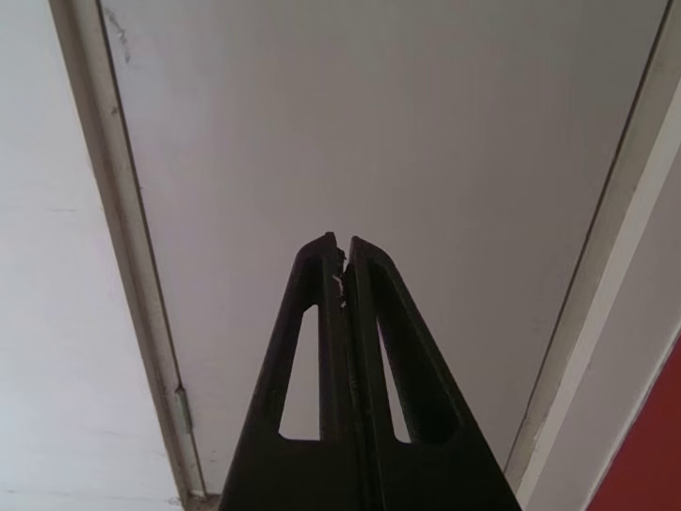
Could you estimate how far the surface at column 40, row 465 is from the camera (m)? About 0.965 meters.
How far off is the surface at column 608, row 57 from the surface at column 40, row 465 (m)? About 0.987 meters.
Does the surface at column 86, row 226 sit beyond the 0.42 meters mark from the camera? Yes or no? Yes.
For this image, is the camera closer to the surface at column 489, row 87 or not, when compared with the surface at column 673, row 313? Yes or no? Yes.
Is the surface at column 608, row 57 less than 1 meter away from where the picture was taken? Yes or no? Yes.
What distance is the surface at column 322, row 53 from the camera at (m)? About 0.578 meters.
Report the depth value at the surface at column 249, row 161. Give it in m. About 0.648 meters.
